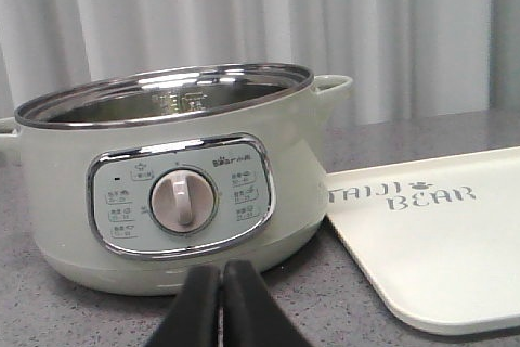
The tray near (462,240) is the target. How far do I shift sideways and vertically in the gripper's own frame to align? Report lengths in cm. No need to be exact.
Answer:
Move the gripper 18cm right and 13cm down.
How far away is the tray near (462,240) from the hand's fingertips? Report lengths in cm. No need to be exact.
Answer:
It's 33cm.
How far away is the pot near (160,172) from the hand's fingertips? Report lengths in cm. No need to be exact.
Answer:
It's 21cm.
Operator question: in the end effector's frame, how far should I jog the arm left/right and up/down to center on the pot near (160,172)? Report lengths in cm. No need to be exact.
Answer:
Move the gripper 3cm left and 5cm down.
